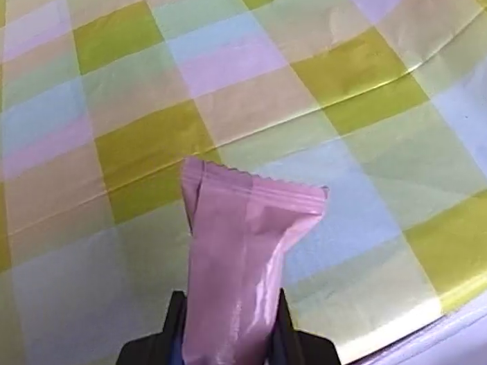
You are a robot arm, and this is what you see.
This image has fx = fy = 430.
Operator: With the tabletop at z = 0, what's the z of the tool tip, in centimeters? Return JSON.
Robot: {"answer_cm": 3.5}
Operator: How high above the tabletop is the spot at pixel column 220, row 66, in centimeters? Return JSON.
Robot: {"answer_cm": 0.0}
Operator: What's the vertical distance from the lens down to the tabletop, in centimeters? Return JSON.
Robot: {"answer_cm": 16.5}
